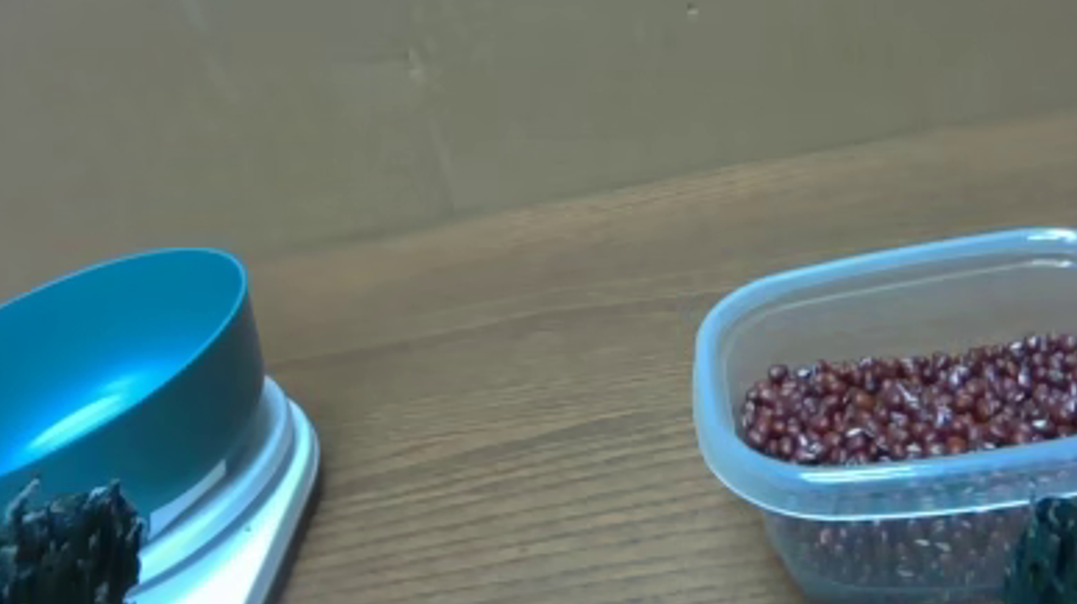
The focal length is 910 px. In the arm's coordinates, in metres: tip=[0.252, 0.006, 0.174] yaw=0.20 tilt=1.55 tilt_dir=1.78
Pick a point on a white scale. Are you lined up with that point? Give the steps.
White scale: at (229, 552)
Going straight down, the gripper lands: below the image
Gap right in the image ≈ -0.181 m
Gap up in the image ≈ 0.188 m
Image right, in the arm's axes = (cos(yaw), sin(yaw)) = (cos(0.20), sin(0.20)) = (0.980, 0.199)
Image up, in the arm's axes = (-sin(yaw), cos(yaw)) = (-0.199, 0.980)
Move = gap right × image right + gap up × image up = -0.181 × (0.980, 0.199) + 0.188 × (-0.199, 0.980) = (-0.215, 0.148) m
Target = tip + move = (0.252, 0.006) + (-0.215, 0.148) = (0.037, 0.154) m
Distance to move = √((-0.215)² + 0.148²) = 0.261 m
Lined up (within 0.02 m)? 0.261 ≥ 0.02, so no
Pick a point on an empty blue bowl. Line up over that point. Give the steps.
Empty blue bowl: at (45, 404)
Going straight down, the gripper lands: below the image
Gap right in the image ≈ -0.292 m
Gap up in the image ≈ 0.269 m
Image right, in the arm's axes = (cos(yaw), sin(yaw)) = (cos(0.20), sin(0.20)) = (0.980, 0.199)
Image up, in the arm's axes = (-sin(yaw), cos(yaw)) = (-0.199, 0.980)
Move = gap right × image right + gap up × image up = -0.292 × (0.980, 0.199) + 0.269 × (-0.199, 0.980) = (-0.340, 0.206) m
Target = tip + move = (0.252, 0.006) + (-0.340, 0.206) = (-0.088, 0.212) m
Distance to move = √((-0.340)² + 0.206²) = 0.398 m
Lined up before moving (within 0.02 m)? 0.398 ≥ 0.02, so no
